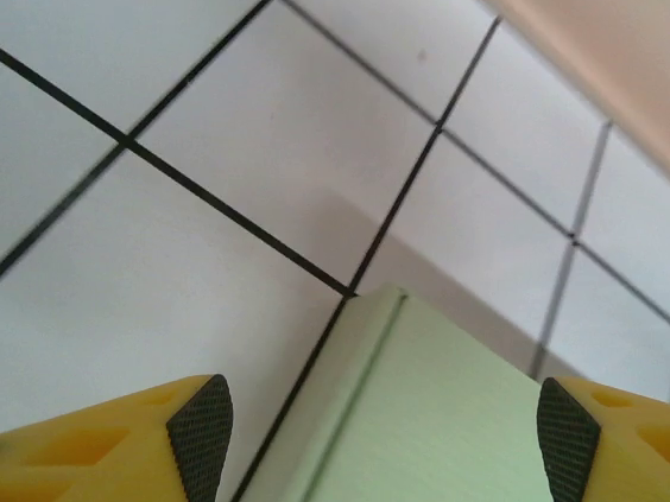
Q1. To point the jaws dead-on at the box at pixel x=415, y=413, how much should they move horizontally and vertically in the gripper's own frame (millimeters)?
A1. Shift 10 mm to the right and 43 mm down.

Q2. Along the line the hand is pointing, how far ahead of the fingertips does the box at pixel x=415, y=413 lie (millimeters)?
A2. 35 mm or so.

